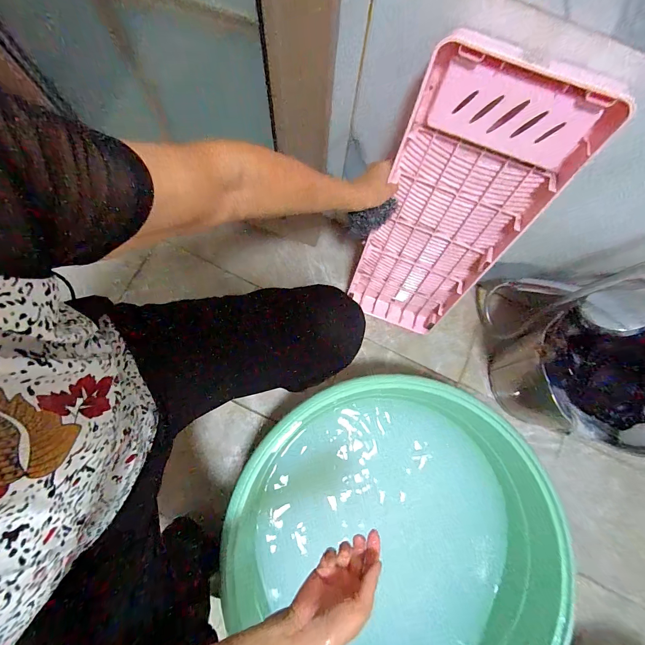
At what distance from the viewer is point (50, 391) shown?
221 millimetres

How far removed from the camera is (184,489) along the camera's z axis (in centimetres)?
76.3

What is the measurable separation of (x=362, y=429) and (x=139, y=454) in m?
0.497

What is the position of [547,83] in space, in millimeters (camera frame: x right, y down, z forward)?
(266, -281, 402)

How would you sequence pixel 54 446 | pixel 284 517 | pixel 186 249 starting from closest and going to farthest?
pixel 54 446, pixel 284 517, pixel 186 249

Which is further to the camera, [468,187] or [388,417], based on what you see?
[388,417]

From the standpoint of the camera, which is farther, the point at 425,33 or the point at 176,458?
the point at 176,458

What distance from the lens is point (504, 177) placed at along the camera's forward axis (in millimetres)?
530

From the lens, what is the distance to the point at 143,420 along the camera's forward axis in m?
0.421

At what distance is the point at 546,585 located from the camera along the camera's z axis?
0.669m

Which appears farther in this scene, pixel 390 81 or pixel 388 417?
pixel 388 417

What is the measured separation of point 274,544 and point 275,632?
0.412 m

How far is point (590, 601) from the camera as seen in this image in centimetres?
77.8

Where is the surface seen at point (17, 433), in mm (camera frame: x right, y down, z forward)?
(-184, 67, 193)

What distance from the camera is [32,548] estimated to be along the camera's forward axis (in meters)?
0.220

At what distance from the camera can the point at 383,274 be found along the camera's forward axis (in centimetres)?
80.3

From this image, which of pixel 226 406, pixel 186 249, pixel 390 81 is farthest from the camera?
pixel 186 249

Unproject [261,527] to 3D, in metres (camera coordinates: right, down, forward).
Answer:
(-0.138, 0.462, 0.720)

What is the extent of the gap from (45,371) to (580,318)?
0.746m

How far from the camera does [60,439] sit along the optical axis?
226 mm

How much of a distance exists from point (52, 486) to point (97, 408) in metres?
0.061

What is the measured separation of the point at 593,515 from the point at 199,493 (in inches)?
40.05

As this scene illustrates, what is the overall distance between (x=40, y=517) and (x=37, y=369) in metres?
0.114
